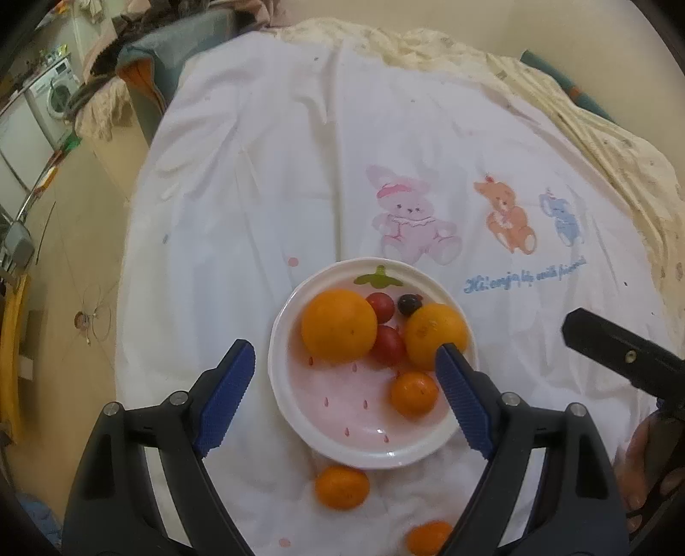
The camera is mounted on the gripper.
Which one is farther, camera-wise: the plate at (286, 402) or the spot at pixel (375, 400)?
Between the spot at pixel (375, 400) and the plate at (286, 402), the one that lies farther from the camera is the spot at pixel (375, 400).
